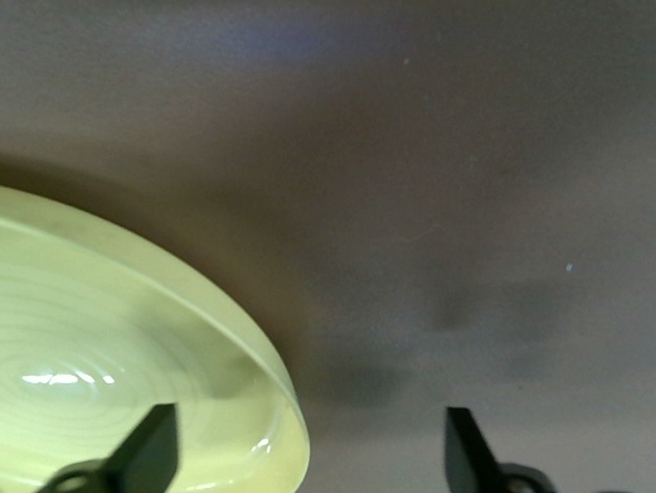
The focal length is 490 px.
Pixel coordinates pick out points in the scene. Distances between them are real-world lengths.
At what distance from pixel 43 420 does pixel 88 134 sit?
0.409 feet

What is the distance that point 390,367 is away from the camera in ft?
0.52

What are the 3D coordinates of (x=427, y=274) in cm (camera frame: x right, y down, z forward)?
(2.7, 0.7, 13.1)

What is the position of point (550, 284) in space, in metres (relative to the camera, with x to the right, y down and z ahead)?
(0.061, 0.010, 0.131)

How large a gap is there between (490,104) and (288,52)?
4.3 cm

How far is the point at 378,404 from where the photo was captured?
17.1 centimetres

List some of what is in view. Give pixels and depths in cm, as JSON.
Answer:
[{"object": "yellow plate", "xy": [69, 356], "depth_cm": 15.5}]

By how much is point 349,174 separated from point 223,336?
0.06 meters

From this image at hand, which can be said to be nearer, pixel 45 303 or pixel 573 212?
pixel 573 212

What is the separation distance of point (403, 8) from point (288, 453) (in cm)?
14.7

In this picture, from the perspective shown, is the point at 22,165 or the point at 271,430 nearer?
the point at 22,165

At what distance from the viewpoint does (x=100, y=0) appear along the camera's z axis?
9.2cm

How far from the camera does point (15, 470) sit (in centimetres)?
20.6

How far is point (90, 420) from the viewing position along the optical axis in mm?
180

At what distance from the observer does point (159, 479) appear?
0.452ft

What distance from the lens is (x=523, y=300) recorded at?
5.33 inches

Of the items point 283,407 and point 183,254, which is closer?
point 183,254

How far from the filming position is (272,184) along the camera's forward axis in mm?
116
